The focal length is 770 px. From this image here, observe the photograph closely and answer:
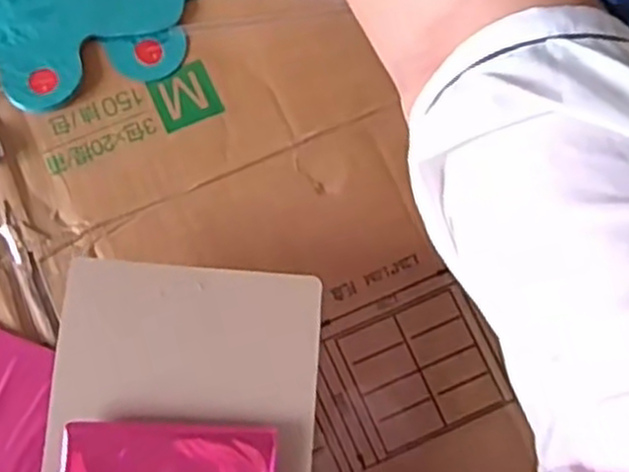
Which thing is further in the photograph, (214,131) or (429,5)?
(214,131)

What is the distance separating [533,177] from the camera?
0.851 ft

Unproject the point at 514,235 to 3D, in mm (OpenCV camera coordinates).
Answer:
(64, 0, 267)

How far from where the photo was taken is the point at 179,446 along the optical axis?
1.046 ft

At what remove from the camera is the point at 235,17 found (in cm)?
41.9

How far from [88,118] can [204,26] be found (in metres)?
0.082

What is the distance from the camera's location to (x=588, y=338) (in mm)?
246

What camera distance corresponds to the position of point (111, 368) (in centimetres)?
32.8

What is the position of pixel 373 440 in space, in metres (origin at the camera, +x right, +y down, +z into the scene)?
(0.027, 0.101, 0.393)

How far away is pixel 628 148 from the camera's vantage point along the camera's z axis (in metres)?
0.251

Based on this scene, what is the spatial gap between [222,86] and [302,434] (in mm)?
187

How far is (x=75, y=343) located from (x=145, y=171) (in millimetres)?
105

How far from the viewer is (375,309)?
40.2cm

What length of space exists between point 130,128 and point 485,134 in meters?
0.200

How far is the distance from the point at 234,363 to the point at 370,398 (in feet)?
0.291

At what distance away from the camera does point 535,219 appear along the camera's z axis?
10.23 inches

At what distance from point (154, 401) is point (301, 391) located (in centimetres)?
6.4

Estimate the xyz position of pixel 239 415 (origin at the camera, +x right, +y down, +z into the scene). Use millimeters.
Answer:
(-33, 77, 330)

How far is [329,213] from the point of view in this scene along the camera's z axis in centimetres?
40.7
